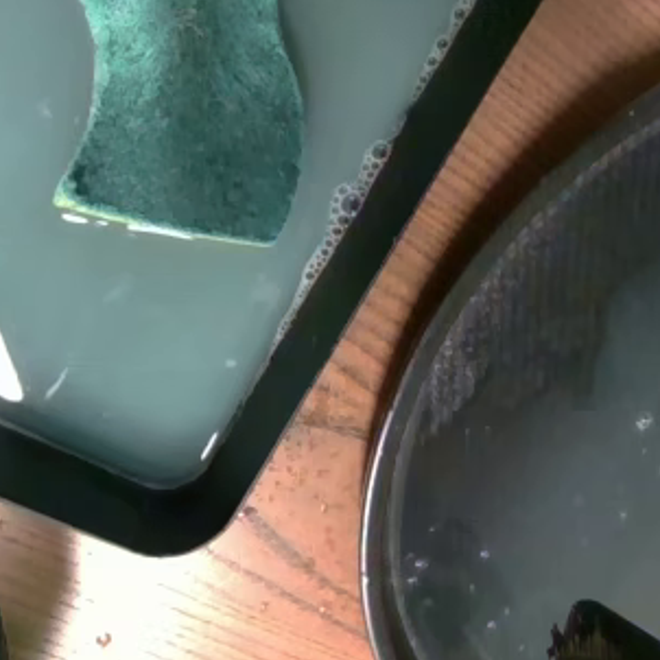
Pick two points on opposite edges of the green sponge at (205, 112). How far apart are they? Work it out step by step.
Real span ≈ 5.6 cm
Endpoints: (94, 102), (302, 121)
Apparent span = √((302 - 94)² + (121 - 102)²) = 209 px
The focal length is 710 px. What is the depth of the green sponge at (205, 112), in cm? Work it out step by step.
Distance from the camera = focal length × real span / apparent span = 710 × 5.6 / 209 = 19.0 cm
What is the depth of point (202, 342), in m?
0.241
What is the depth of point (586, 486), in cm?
28.6
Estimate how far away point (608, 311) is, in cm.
26.0
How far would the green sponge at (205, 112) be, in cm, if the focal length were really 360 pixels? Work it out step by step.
Distance from the camera = focal length × real span / apparent span = 360 × 5.6 / 209 = 9.6 cm
